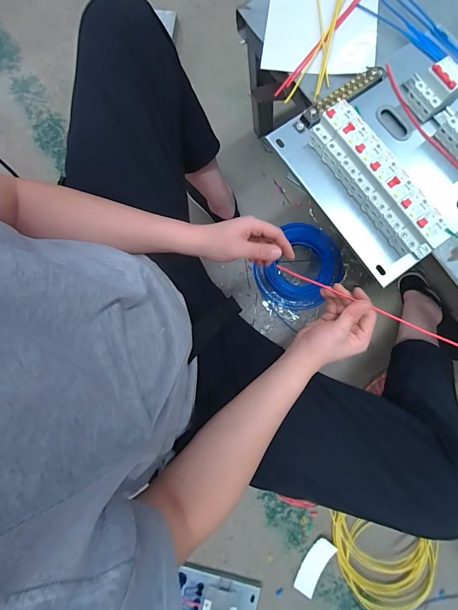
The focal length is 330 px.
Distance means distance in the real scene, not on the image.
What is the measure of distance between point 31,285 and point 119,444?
16.3 cm

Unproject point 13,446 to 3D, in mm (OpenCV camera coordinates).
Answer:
(-138, 89, 245)

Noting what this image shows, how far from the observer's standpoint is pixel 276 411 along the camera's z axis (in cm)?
46.9

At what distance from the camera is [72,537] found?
238mm

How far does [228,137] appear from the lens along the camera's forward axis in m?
1.012

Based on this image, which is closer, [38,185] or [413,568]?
[38,185]

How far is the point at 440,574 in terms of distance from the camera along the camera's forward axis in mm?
944

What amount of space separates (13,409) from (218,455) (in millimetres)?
279

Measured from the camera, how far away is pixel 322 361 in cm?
47.2

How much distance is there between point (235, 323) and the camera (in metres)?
0.557

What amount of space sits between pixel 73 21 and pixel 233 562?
1.764 meters

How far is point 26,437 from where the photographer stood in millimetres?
255

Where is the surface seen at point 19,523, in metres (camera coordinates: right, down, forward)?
(-0.124, 0.129, 0.232)

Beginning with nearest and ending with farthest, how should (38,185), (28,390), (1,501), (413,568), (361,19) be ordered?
(1,501)
(28,390)
(38,185)
(361,19)
(413,568)

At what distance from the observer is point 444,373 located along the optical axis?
60.6cm

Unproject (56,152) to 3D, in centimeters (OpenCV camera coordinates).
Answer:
(-56.3, -51.7, 108.4)

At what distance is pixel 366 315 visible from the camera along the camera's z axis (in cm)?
46.7

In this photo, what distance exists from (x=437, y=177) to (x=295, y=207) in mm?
511

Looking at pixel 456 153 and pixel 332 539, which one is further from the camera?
pixel 332 539

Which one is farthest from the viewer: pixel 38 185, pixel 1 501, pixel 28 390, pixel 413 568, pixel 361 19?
pixel 413 568

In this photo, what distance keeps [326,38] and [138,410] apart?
69.3 centimetres

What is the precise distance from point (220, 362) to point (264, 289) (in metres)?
0.502

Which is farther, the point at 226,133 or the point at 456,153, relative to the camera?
the point at 226,133
